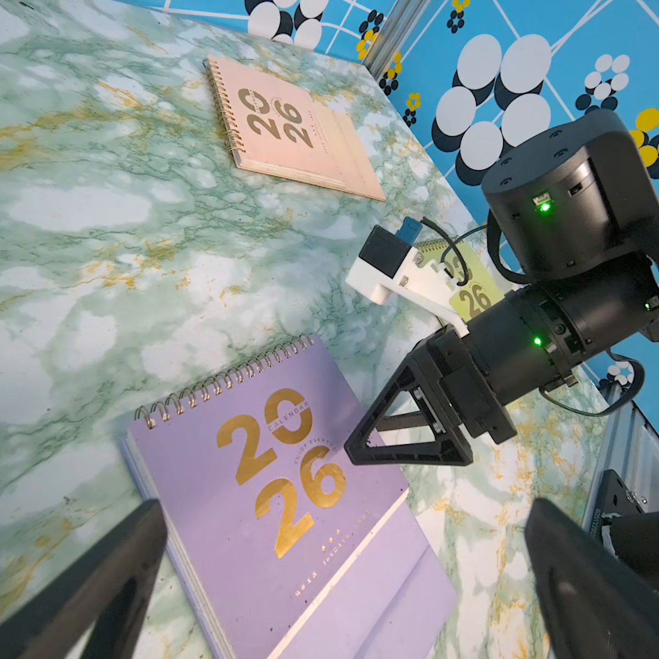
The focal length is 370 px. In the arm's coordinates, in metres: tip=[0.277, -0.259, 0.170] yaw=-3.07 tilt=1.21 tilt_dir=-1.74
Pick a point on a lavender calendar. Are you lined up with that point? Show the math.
Lavender calendar: at (275, 513)
Spot straight below the gripper: (189, 570)
Gap right in the image ≈ 0.044 m
Gap up in the image ≈ 0.029 m
Image right, in the arm's axes = (cos(yaw), sin(yaw)) = (cos(-3.07), sin(-3.07)) = (-0.997, -0.072)
Image up, in the arm's axes = (-sin(yaw), cos(yaw)) = (0.072, -0.997)
Move = gap right * image right + gap up * image up = 0.044 * (-0.997, -0.072) + 0.029 * (0.072, -0.997) = (-0.042, -0.032) m
New position = tip + move = (0.277, -0.259) + (-0.042, -0.032) = (0.235, -0.291) m
Distance to move = sqrt((-0.042)^2 + (-0.032)^2) = 0.053 m
Lined up (within 0.02 m)? 0.053 >= 0.02, so no
